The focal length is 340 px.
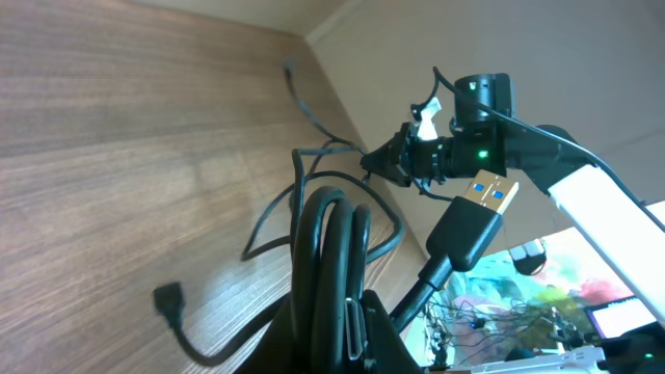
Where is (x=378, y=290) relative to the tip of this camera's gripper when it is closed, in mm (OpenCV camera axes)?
(99, 187, 630)

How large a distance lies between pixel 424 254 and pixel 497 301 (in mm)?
1826

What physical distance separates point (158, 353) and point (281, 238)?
25.1 cm

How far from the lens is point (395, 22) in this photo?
84.9 centimetres

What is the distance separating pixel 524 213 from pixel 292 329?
0.894 metres

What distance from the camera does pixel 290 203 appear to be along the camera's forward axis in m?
0.623

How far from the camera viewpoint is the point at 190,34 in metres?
0.603

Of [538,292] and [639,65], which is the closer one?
[639,65]

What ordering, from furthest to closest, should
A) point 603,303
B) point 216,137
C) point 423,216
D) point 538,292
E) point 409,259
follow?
1. point 538,292
2. point 603,303
3. point 423,216
4. point 409,259
5. point 216,137

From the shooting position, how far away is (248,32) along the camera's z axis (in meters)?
0.750

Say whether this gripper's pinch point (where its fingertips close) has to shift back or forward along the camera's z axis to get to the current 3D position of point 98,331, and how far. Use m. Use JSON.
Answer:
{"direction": "forward", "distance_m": 0.232}

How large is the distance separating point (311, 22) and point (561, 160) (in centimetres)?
74.6

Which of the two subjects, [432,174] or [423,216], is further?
[423,216]

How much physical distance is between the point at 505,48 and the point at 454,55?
0.110m

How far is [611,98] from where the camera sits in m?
0.693

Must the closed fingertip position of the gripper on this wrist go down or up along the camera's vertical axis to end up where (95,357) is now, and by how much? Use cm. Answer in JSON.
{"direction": "down", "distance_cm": 12.8}

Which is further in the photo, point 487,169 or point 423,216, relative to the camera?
point 423,216

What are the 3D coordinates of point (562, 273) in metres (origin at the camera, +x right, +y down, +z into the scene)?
(1.511, 0.565, 2.196)

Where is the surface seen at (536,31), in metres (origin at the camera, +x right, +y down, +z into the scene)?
(0.441, -0.339, 0.723)

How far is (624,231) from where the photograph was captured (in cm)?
33.6

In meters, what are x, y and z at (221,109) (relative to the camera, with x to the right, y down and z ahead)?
(-0.194, -0.137, 0.588)

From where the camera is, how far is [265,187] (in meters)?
0.590

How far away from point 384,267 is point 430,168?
39.4 centimetres

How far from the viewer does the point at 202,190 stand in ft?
1.597

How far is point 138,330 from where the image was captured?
1.158 feet

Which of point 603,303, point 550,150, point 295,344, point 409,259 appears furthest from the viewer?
point 603,303

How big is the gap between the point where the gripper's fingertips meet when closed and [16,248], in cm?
35.9
